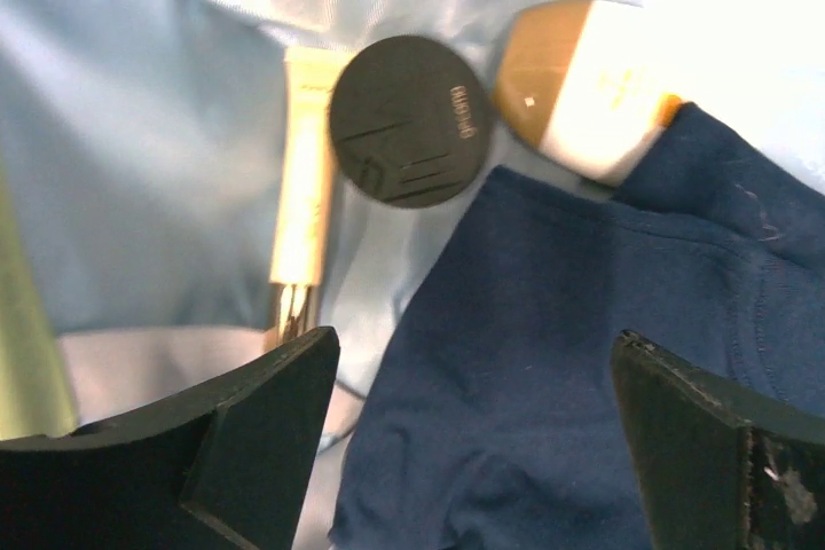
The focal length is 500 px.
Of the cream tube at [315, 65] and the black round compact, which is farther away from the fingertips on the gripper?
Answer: cream tube
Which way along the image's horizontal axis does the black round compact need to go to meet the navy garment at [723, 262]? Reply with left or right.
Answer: right
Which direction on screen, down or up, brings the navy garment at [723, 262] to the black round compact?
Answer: up
